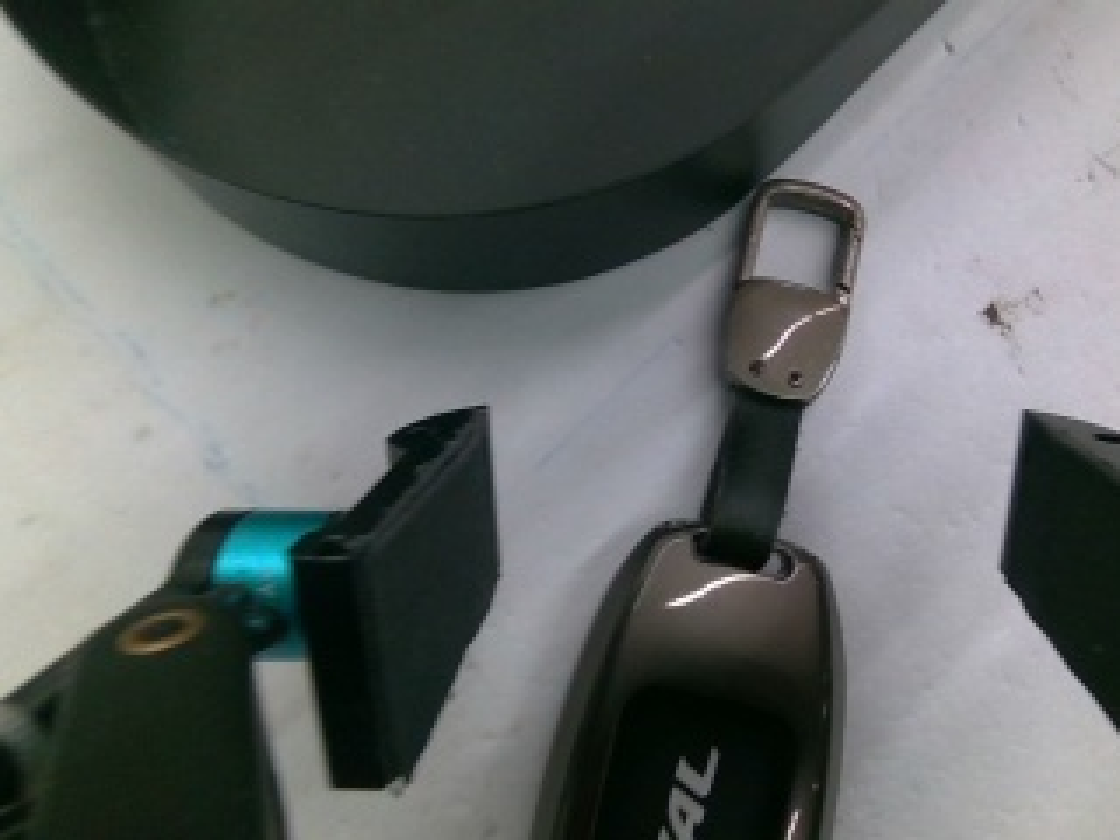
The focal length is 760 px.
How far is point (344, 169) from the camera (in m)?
0.137
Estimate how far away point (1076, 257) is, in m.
0.145
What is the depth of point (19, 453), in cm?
12.5
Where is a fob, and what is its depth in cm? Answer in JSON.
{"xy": [698, 743], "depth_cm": 10.9}
